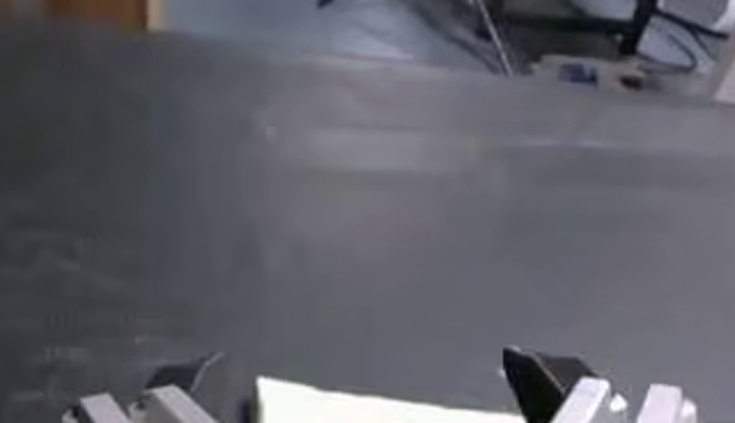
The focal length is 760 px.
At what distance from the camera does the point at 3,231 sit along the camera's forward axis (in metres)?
0.265

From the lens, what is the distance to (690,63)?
2.418 metres

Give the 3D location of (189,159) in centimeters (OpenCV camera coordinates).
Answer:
(-7.5, -2.2, 31.7)

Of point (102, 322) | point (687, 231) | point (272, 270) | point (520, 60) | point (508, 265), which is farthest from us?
point (520, 60)

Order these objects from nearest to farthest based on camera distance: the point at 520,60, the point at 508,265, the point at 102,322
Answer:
1. the point at 102,322
2. the point at 508,265
3. the point at 520,60

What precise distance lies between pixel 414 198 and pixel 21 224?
0.157 m

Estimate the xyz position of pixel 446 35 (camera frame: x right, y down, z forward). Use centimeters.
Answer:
(23.4, -52.4, 224.6)

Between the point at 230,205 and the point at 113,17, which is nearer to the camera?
the point at 230,205

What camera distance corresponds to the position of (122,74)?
354 millimetres

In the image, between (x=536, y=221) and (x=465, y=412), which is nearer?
(x=465, y=412)

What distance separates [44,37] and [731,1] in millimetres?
2654

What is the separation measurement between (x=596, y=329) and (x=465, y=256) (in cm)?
5.7

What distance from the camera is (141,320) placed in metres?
0.248

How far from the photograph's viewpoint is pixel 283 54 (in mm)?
396

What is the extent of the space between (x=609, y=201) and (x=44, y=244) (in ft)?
0.804

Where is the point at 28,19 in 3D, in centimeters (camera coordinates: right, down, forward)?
(-17.2, -9.7, 37.2)

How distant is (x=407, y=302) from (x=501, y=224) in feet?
0.224

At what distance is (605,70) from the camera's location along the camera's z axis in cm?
219.4

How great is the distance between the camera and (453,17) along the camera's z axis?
235.4 cm

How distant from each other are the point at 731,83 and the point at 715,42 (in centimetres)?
101.7

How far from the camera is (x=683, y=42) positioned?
254.1 cm

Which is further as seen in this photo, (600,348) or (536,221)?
(536,221)

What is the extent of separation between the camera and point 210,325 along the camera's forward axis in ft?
0.828
